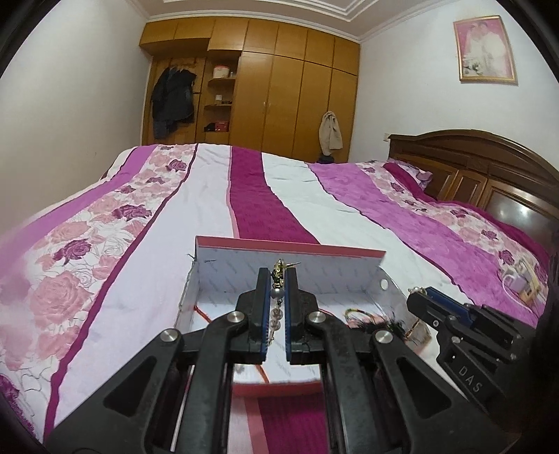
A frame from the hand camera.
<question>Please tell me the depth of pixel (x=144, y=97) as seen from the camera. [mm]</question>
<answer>2268mm</answer>
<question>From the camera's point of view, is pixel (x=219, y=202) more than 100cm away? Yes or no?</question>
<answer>No</answer>
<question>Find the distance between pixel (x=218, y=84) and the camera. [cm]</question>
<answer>243.3cm</answer>
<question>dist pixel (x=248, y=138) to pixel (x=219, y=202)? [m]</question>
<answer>1.995m</answer>
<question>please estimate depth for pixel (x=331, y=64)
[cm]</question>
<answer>216.6cm</answer>
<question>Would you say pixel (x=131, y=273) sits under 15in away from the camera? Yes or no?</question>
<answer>Yes</answer>
